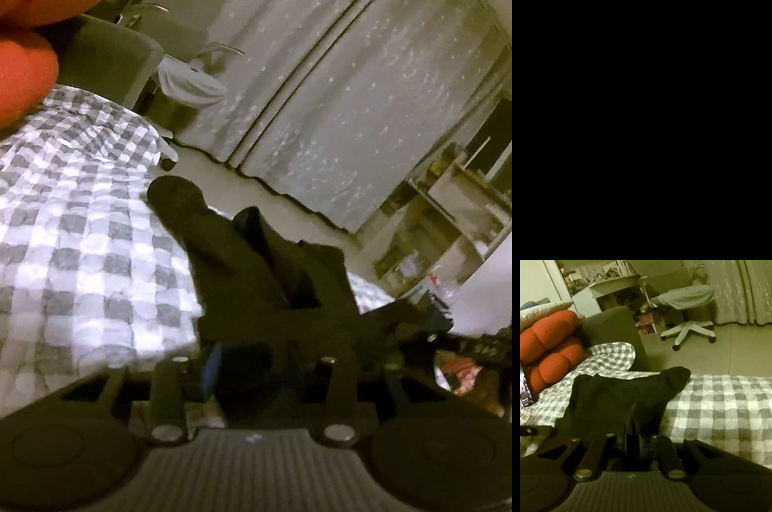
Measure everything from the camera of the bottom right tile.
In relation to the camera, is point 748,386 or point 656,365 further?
point 656,365

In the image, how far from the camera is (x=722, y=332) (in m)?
1.27

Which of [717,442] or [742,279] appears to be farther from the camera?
[742,279]

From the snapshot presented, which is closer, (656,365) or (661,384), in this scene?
(661,384)

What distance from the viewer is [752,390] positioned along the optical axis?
19.3cm

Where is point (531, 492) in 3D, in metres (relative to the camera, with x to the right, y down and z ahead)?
(-0.037, 0.036, 0.033)

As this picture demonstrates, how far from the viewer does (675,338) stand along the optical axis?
142.2 centimetres

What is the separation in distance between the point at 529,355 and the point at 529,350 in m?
0.02

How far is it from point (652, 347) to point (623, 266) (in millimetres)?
1046

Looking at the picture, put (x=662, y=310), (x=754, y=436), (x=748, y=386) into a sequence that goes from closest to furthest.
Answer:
(x=754, y=436) < (x=748, y=386) < (x=662, y=310)

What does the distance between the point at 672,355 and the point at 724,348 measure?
0.41 metres

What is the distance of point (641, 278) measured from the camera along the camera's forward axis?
3.425 ft

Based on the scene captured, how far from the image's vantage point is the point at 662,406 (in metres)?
0.22

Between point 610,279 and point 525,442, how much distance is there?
1204 millimetres

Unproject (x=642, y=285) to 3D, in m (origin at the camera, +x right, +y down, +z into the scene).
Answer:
(-0.006, -0.861, 1.155)

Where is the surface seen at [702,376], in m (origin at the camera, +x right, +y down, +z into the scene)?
(0.103, -0.018, 0.276)

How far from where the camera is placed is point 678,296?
3.167 feet

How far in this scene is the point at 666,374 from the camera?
0.861 feet

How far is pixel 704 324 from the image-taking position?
131.0cm

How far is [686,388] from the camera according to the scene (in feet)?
0.82

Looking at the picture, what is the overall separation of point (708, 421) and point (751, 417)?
2.32 inches

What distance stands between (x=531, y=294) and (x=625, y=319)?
0.92 meters

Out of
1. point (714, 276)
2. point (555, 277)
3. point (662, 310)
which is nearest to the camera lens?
point (555, 277)
